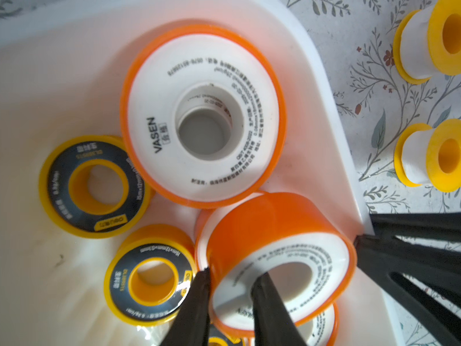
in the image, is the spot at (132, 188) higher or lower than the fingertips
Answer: higher
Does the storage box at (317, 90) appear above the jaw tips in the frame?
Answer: yes
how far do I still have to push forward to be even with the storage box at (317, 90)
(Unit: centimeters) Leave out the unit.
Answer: 2.7
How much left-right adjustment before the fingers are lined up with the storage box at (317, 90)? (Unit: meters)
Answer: 0.035 to the right
